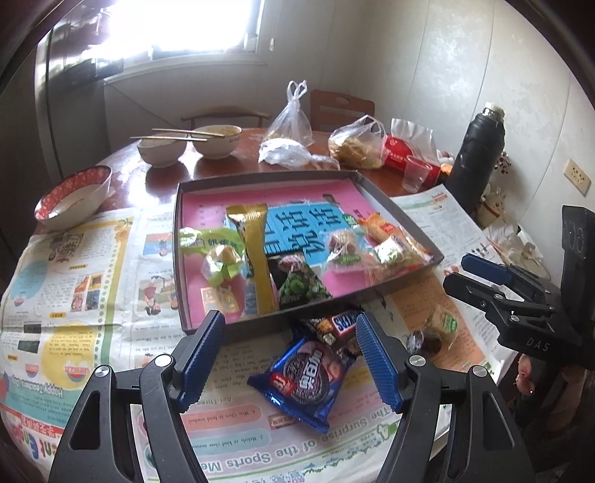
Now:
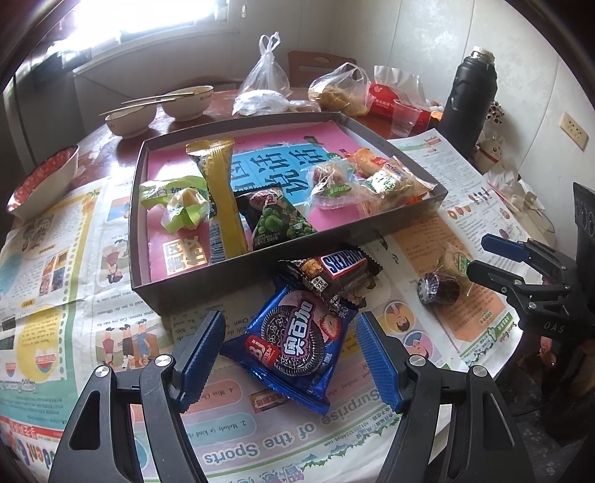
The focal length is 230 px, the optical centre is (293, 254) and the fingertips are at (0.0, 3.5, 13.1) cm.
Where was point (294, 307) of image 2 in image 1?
[308, 353]
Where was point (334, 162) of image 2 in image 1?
[348, 230]
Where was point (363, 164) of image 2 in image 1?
[373, 230]
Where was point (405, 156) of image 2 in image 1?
[410, 220]
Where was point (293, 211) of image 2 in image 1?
[312, 276]
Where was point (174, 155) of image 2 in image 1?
[206, 201]
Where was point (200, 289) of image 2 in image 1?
[233, 333]
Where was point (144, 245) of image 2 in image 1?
[184, 288]
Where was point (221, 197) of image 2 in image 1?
[257, 262]
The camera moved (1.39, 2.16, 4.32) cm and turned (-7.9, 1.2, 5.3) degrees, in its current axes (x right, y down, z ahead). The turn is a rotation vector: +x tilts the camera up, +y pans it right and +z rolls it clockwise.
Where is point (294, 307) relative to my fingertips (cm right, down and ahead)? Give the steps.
Same point in image 1: (308, 353)
Lens distortion: too large to triangulate
Estimated depth ≈ 13.1 cm
Right of the camera = (x − centre x) × depth ÷ focal length = (294 − 293) × 13.1 ÷ 230 = 0.1 cm
Down from the camera = (y − centre y) × depth ÷ focal length = (307 − 254) × 13.1 ÷ 230 = 3.0 cm
Offset = (right, down, depth) − fingertips = (0.1, 3.0, 13.1) − (0.0, 3.5, 13.1) = (0.1, -0.5, 0.0) cm
Between the fingers? yes
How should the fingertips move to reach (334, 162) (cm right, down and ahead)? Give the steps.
Same point in image 1: (348, 230)
Lens distortion: too large to triangulate
Estimated depth ≈ 20.0 cm
Right of the camera ≈ 3.8 cm
Down from the camera ≈ -8.6 cm
Offset = (right, down, depth) − fingertips = (3.8, -8.6, 20.0) − (0.0, 3.5, 13.1) = (3.8, -12.1, 6.9) cm
Between the fingers? no
